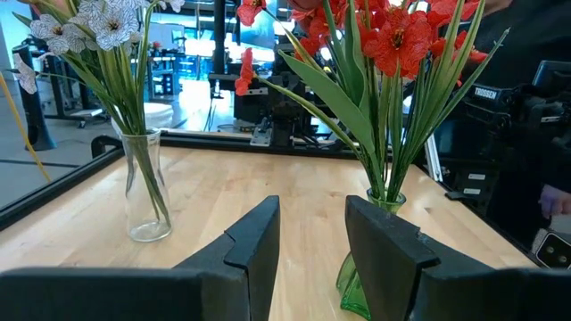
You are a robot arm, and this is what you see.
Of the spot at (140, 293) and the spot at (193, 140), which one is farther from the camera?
the spot at (193, 140)
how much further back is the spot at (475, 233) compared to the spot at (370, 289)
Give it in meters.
0.392 m
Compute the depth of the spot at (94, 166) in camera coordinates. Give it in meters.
0.569 m
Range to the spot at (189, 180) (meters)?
0.570 m
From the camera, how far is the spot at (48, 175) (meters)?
2.533 m
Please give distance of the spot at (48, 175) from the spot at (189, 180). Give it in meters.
2.752 m
